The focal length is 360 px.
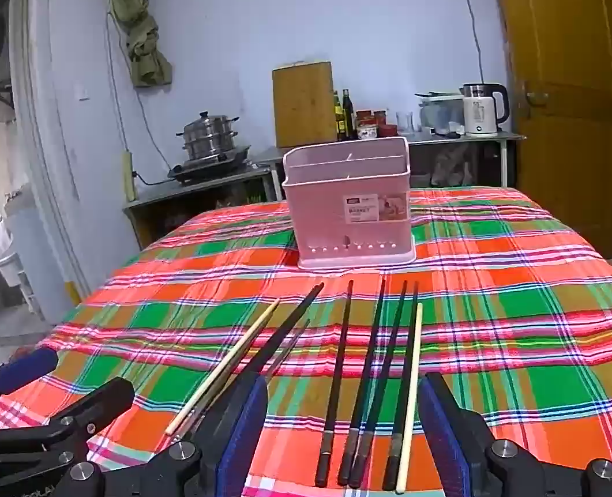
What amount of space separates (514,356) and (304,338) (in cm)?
18.2

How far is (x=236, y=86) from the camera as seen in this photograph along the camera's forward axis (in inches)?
70.17

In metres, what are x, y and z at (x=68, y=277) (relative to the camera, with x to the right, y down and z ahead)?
(-1.107, 0.094, 1.377)

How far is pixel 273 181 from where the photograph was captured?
4.900 ft

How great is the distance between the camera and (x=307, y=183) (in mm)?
399

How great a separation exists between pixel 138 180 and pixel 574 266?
181.3 centimetres

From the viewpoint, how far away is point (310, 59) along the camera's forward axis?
5.563 ft

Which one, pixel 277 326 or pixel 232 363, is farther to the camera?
pixel 277 326

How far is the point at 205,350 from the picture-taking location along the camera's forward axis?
1.050 feet

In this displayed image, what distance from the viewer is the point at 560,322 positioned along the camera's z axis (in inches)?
9.63

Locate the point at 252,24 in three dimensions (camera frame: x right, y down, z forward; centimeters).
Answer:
(-31.5, -122.6, 164.1)

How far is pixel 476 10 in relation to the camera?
4.787 ft

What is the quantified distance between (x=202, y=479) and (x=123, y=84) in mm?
1919

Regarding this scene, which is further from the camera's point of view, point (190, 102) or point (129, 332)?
point (190, 102)

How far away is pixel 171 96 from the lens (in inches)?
71.39

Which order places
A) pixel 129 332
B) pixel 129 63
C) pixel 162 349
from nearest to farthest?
pixel 162 349, pixel 129 332, pixel 129 63

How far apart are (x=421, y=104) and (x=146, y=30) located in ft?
5.014

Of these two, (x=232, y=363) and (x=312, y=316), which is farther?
(x=312, y=316)

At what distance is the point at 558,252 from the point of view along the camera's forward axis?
34.6 centimetres

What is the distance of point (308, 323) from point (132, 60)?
6.455 ft

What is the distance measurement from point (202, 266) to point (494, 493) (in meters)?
0.502

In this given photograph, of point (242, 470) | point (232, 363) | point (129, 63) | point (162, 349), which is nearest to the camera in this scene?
point (242, 470)

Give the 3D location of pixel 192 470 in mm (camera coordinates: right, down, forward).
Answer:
(-27, 49, 66)
